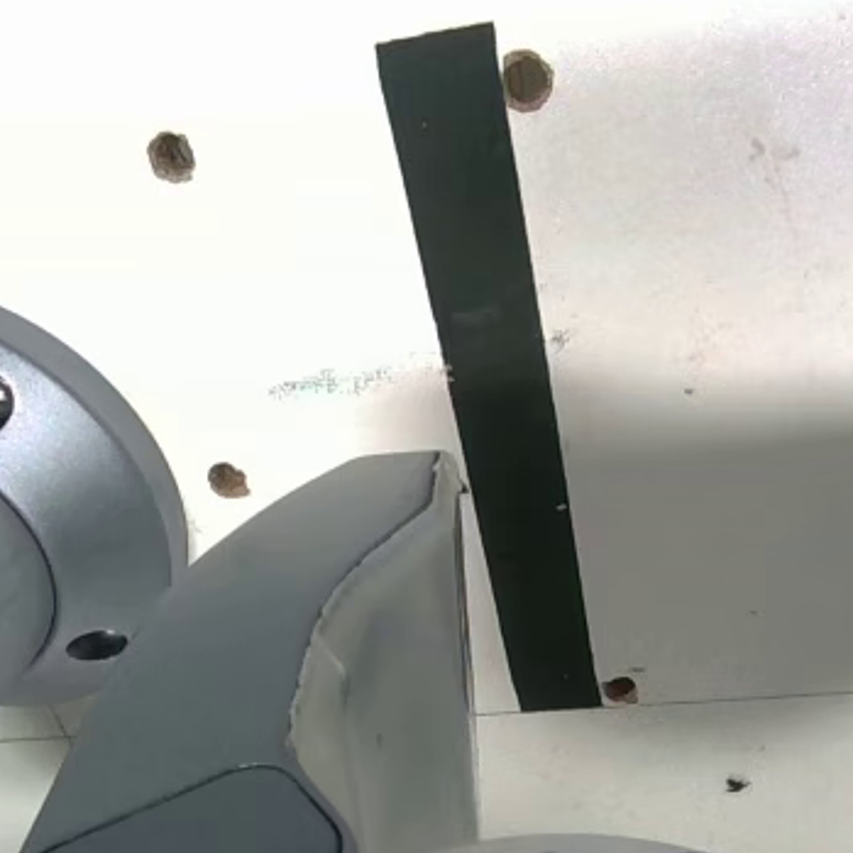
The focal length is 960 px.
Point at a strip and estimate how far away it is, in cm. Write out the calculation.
Location: (487, 365)
Edges: (448, 380), (545, 364)
Size in pixels = √((545 − 448)² + (380 − 364)²) = 98 px
True size ≈ 1.9 cm
Distance = focal length × true size ÷ size in pixels = 960 × 1.9 ÷ 98 = 18.6 cm
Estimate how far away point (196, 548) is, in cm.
21.8
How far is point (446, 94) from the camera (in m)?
0.160
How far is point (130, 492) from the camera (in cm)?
20.0
